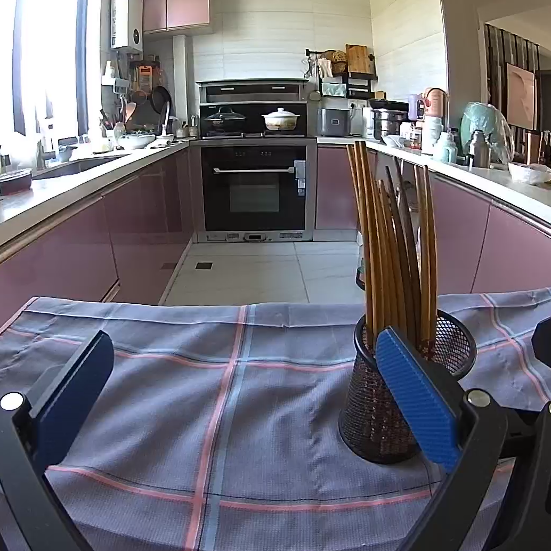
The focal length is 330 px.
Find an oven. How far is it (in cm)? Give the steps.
Location: (257, 185)
Endpoints: (203, 190), (314, 189)
Size in the image = √((314 − 203)² + (190 − 189)²) = 111 px
Actual size ≈ 82.2 cm
Distance from the camera = focal length × actual size ÷ size in the image = 330 × 82.2 ÷ 111 = 244.4 cm
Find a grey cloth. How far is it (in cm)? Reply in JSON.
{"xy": [210, 467], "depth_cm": 19.9}
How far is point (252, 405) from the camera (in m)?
0.26
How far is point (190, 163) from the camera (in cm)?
233.3
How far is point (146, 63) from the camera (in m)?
2.44
